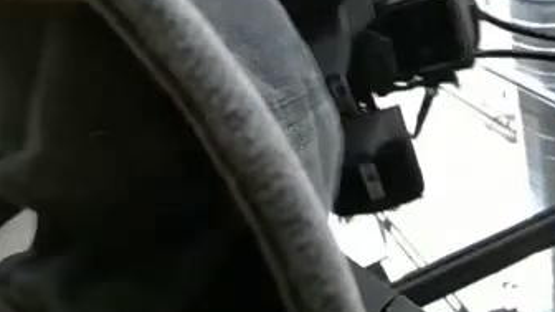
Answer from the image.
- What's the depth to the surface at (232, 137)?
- Approximately 0.06 m.
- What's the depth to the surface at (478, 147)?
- Approximately 3.62 m.
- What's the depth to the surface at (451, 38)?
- Approximately 0.33 m.
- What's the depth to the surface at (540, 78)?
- Approximately 2.99 m.
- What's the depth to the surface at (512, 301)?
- Approximately 3.50 m.
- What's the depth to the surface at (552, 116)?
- Approximately 2.93 m.
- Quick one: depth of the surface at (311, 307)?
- Roughly 0.06 m from the viewpoint.
